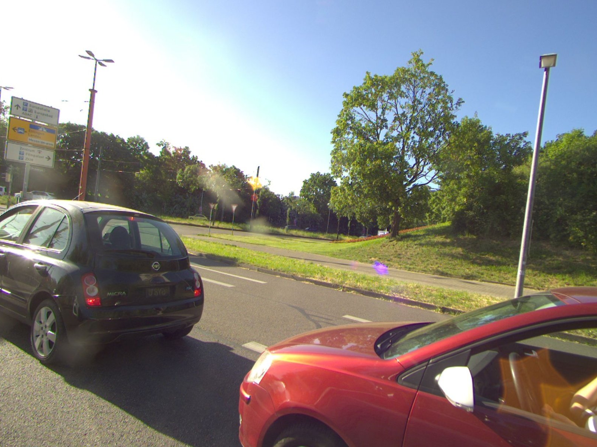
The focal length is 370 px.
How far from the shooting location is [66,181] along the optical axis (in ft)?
206

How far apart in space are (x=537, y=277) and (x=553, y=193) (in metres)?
6.06

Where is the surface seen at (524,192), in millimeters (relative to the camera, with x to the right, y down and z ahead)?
(12224, -1595, 19839)

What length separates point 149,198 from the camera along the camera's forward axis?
71360mm

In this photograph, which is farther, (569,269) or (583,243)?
(583,243)

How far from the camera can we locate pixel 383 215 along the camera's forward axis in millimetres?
41379

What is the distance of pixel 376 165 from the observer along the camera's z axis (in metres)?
19.4

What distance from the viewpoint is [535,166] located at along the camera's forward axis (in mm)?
9198

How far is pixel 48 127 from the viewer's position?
68.6ft

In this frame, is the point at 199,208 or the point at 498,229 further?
the point at 199,208

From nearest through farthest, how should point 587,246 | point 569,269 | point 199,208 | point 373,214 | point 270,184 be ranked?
point 569,269, point 587,246, point 373,214, point 270,184, point 199,208

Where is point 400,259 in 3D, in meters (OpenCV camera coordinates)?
(5.61, 1.88, 20.06)

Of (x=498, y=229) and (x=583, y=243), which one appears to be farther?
(x=498, y=229)

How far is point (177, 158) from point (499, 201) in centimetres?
7079

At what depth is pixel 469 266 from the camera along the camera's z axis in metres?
17.2

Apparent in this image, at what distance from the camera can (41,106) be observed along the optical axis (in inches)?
808

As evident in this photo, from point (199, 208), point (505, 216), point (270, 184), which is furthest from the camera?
point (199, 208)

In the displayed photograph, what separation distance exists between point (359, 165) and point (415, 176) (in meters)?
5.88

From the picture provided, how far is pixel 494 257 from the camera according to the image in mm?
17840

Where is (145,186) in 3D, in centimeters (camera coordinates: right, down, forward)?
(-3026, -706, 7331)

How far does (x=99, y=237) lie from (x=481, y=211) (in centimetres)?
2118

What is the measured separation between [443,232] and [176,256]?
2131cm

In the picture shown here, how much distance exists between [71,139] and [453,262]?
6575 centimetres
